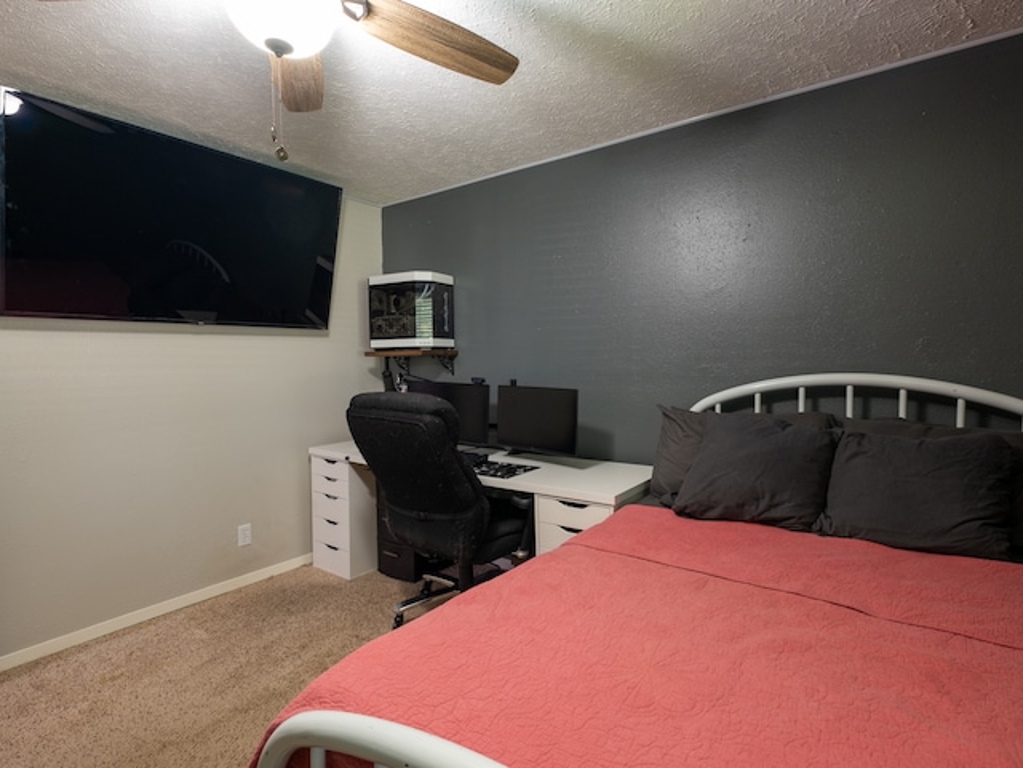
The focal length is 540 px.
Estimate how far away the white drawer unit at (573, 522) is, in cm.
220.9
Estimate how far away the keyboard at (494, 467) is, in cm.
258.5
